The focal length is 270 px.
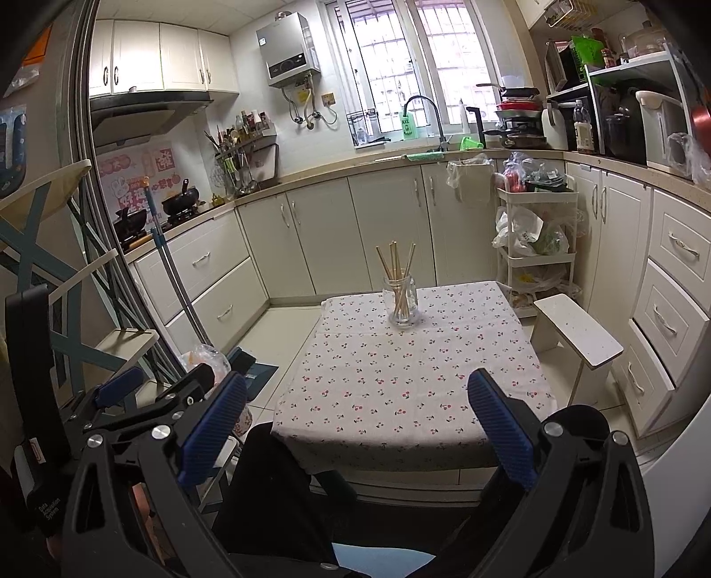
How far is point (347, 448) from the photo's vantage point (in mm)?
407

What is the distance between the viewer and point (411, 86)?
1428 millimetres

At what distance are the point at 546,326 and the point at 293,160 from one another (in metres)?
1.875

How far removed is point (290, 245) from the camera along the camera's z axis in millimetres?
1569

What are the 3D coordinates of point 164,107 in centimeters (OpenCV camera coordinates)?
(-109.9, -108.9, 97.3)

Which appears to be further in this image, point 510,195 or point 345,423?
point 510,195

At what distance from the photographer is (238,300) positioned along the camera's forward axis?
1.565 meters

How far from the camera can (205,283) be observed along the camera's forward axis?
1314mm

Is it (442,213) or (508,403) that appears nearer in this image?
(508,403)

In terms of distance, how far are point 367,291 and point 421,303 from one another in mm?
880

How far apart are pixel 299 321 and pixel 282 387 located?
19.00 inches

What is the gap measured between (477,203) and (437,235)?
283mm

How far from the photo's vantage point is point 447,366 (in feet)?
1.662

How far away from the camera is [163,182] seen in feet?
4.721

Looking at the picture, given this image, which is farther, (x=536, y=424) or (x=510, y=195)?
(x=510, y=195)

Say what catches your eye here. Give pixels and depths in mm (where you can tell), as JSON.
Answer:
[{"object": "pink wall poster", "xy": [133, 178]}, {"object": "small label", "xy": [46, 511]}, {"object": "green tag", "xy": [406, 126], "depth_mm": 1507}]

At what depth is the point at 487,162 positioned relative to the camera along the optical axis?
950mm

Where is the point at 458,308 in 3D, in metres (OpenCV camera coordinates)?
(0.258, 0.026, 0.666)
